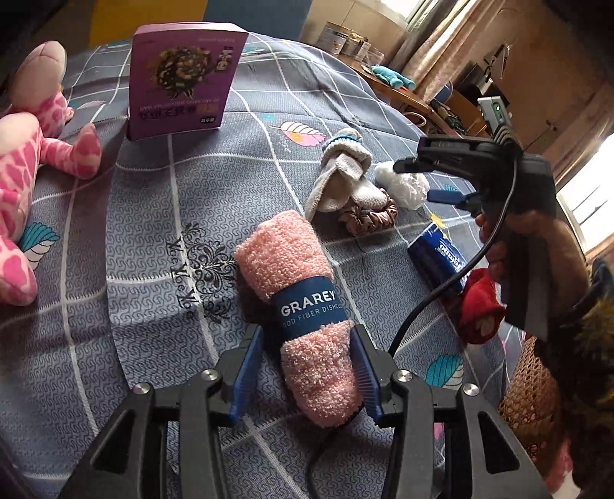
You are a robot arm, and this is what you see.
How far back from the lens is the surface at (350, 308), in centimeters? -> It's roughly 17 cm from the lens.
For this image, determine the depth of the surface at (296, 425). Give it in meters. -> The depth is 0.11 m.
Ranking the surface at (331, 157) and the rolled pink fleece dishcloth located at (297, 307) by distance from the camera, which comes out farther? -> I'd go with the surface at (331, 157).
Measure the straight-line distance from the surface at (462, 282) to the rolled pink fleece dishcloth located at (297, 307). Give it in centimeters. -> They're about 18 cm apart.
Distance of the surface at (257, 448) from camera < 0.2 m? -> Yes.
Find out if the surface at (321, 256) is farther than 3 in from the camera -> Yes.
